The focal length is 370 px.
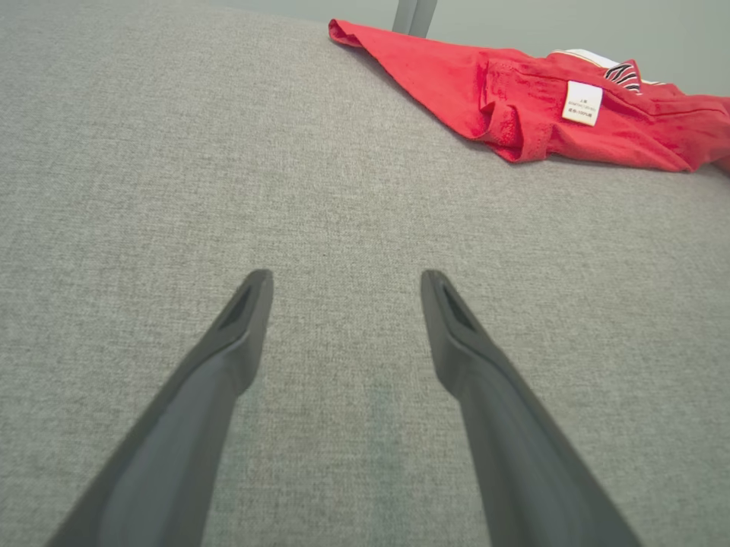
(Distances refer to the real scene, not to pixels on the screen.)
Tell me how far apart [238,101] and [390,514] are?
0.733 feet

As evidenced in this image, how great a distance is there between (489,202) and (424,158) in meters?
0.045

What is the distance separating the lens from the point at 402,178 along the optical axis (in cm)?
20.4

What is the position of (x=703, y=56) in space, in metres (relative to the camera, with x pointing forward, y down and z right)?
(0.762, -0.447, 0.697)

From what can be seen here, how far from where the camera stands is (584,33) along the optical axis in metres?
0.712

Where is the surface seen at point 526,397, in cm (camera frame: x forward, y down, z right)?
(6.9, 2.2, 2.9)

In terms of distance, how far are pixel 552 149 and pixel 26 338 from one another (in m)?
0.287

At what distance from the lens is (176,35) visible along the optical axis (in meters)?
0.263

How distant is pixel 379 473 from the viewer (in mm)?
126

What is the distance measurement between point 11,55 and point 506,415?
33.0cm

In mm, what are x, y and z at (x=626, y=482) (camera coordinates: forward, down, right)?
(145, 79, 98)

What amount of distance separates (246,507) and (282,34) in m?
0.339

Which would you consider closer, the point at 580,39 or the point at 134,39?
the point at 134,39

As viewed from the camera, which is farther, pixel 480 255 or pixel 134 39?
pixel 134 39

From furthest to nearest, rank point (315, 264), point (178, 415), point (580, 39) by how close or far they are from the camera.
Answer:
point (580, 39) → point (315, 264) → point (178, 415)

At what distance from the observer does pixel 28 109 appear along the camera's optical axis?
175mm

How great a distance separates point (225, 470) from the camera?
115 mm

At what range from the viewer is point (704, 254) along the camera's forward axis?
0.229 meters

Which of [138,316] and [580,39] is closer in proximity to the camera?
[138,316]

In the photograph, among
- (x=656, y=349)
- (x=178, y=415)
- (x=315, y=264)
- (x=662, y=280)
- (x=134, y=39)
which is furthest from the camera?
(x=134, y=39)

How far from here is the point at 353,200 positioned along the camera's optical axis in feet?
0.613

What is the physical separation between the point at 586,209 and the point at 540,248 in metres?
0.056

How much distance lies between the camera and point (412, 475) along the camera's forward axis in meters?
0.128
